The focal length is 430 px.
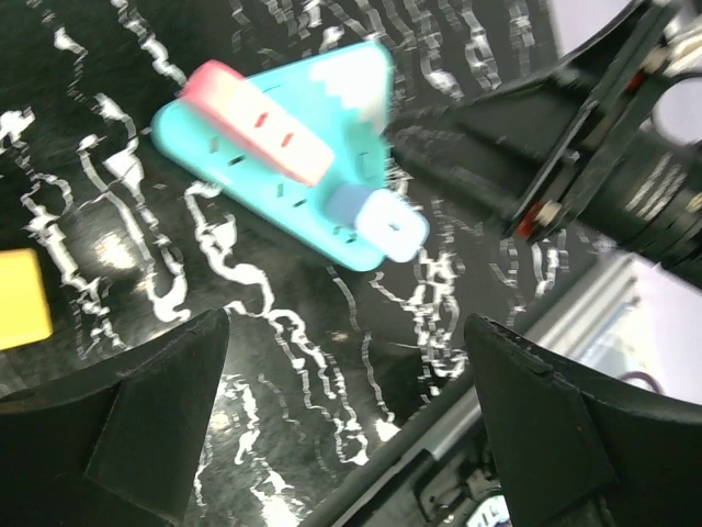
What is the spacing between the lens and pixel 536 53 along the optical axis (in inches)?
16.11

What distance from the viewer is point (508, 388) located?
107 millimetres

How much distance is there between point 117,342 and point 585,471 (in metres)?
0.224

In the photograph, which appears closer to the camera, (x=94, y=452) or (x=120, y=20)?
(x=94, y=452)

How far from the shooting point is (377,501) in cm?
33.8

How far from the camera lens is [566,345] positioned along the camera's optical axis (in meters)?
0.473

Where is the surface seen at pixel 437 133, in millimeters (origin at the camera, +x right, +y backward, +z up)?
(41, -210, 66)

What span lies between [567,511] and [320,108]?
213 millimetres

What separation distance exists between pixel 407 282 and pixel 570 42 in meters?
0.324

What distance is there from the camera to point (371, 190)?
0.223 meters

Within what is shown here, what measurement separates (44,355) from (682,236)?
0.313 meters

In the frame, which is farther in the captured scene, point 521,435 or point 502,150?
point 502,150

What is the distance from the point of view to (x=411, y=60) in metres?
0.323

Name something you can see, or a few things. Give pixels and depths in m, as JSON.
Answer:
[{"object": "pink plug", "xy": [260, 120], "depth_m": 0.169}, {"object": "socket", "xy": [275, 155], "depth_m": 0.176}, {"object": "pale blue plug", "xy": [378, 220], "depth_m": 0.222}]

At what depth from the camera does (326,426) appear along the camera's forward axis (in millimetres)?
303

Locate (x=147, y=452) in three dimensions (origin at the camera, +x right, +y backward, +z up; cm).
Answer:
(-4.4, -9.1, -4.0)

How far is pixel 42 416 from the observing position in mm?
60

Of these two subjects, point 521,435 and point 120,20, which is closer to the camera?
point 521,435
